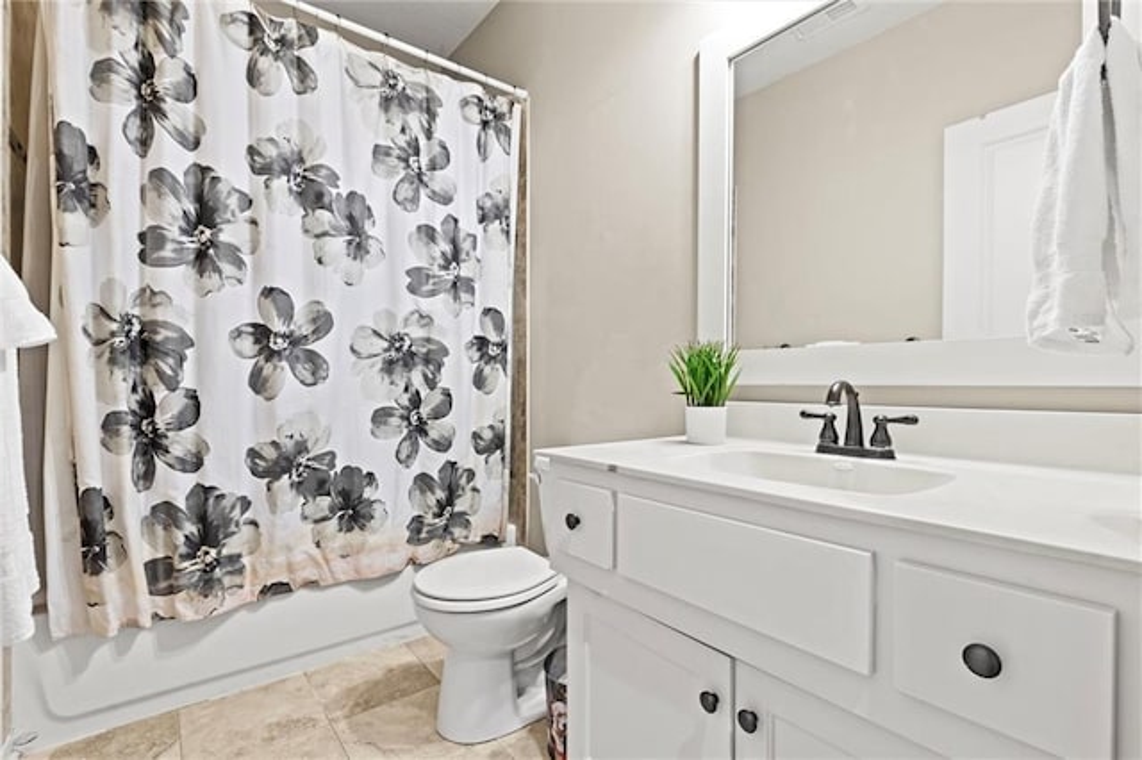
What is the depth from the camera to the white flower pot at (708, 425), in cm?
133.1
